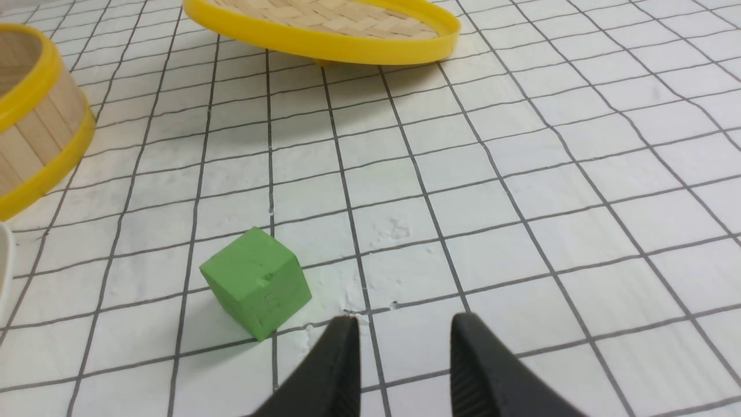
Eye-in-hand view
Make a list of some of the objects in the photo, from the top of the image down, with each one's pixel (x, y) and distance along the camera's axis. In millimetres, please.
1. yellow rimmed woven tray: [373, 32]; 469 mm
2. yellow rimmed bamboo basket: [47, 125]; 369 mm
3. white bowl: [7, 242]; 302 mm
4. green cube: [258, 281]; 242 mm

